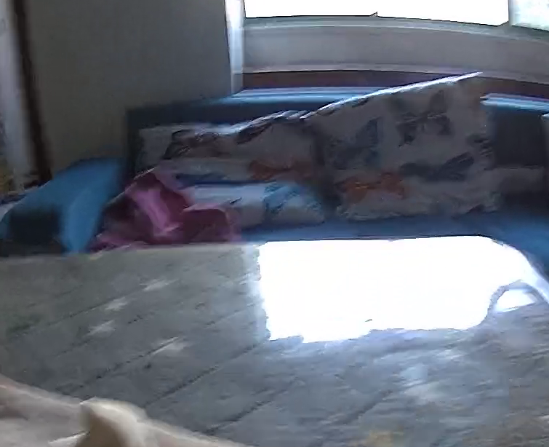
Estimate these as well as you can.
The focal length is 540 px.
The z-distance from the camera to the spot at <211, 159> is 183 centimeters.
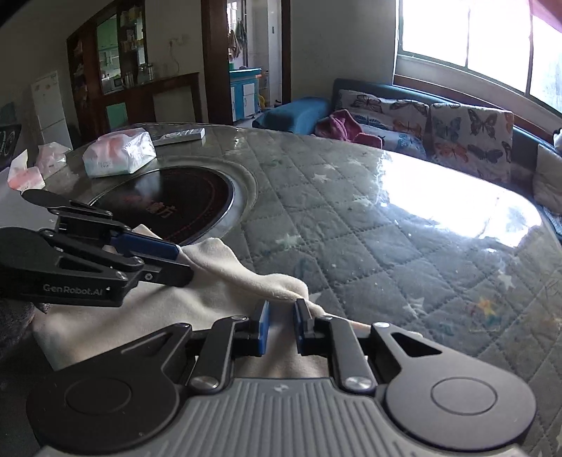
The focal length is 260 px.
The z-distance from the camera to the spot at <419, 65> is 168 centimeters.
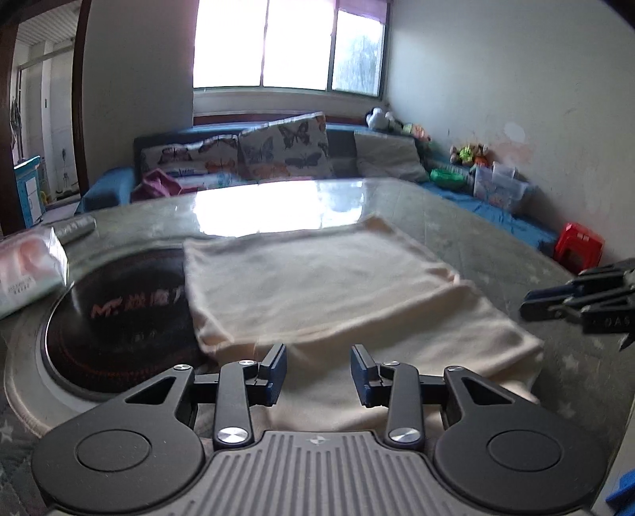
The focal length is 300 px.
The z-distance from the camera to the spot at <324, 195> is 56 centimeters.
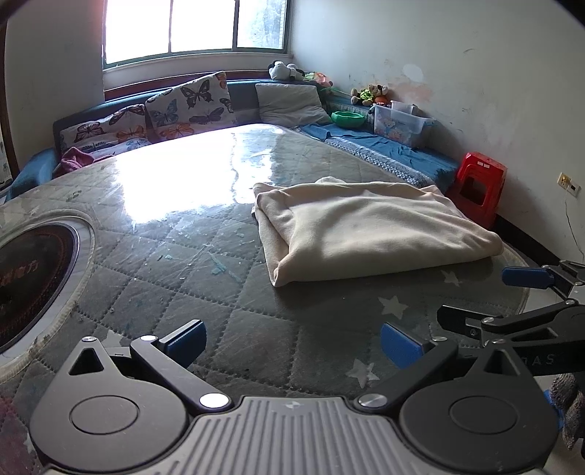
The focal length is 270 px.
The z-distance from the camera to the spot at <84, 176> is 40 centimeters.
